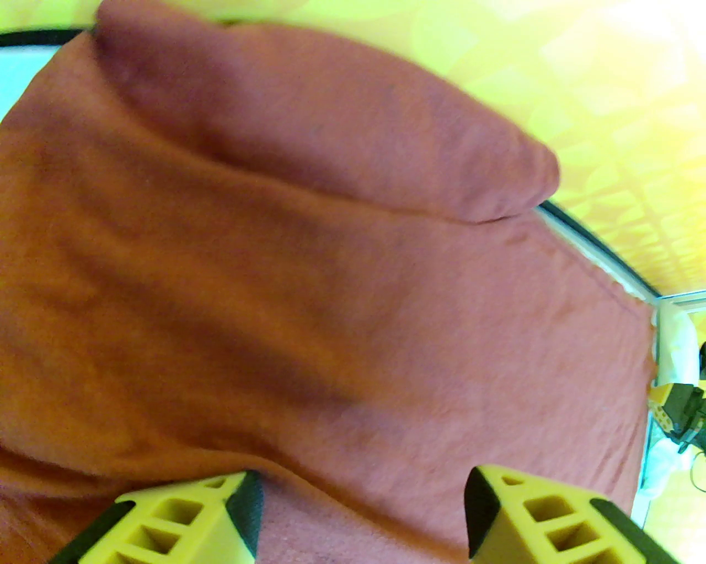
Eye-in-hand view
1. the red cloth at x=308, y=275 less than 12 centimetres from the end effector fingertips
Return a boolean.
true
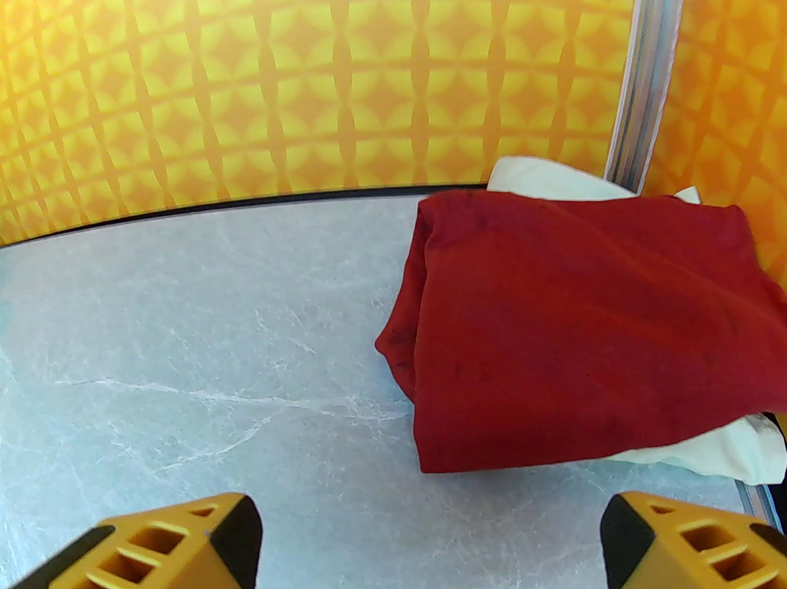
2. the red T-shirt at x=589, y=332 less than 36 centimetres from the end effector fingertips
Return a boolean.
true
